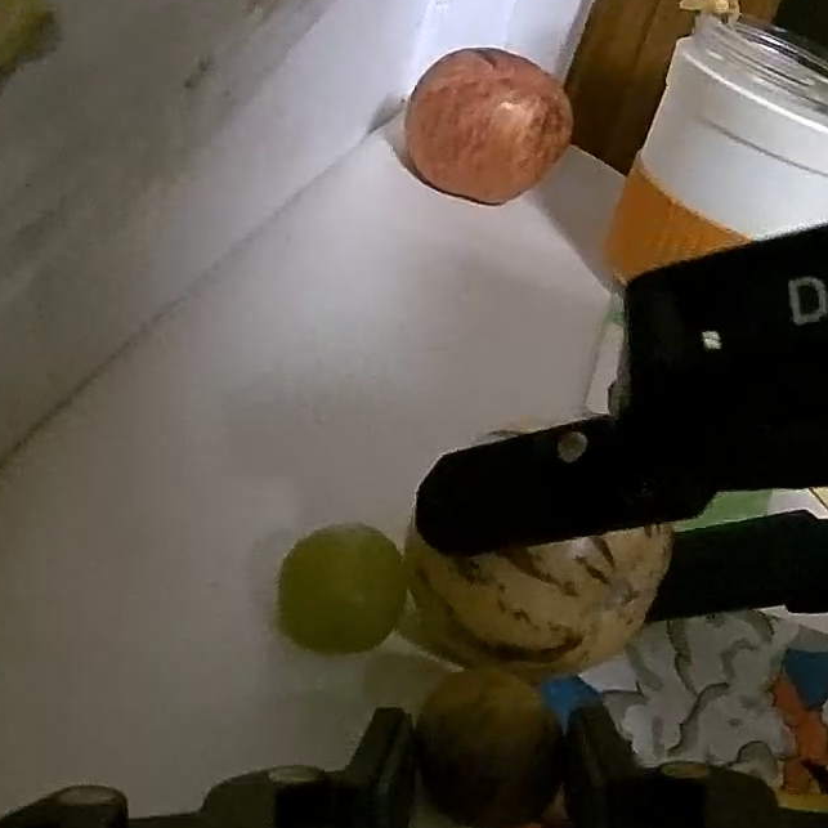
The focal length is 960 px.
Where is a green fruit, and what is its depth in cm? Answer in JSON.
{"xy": [340, 585], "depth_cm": 17.4}
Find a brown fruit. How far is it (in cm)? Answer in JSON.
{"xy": [488, 743], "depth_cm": 15.0}
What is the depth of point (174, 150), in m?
0.15
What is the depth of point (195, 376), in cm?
22.5
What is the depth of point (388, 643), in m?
0.19
